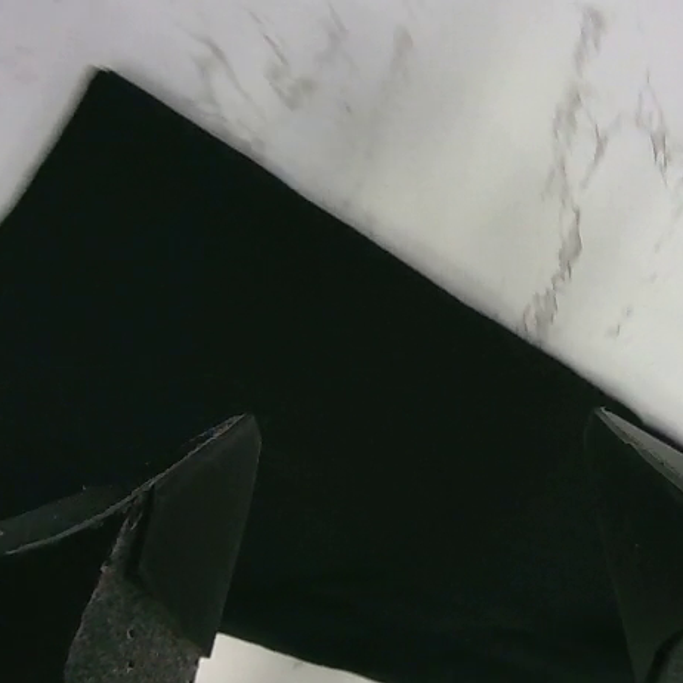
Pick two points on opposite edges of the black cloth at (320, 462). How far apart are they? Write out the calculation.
Actual size: about 18.5 cm
Edges: (226, 610), (435, 285)
Size in the image = sqrt((435 - 226)^2 + (610 - 285)^2) = 386 px
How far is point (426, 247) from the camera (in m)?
0.257
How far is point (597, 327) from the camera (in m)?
0.292
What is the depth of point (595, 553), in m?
0.329
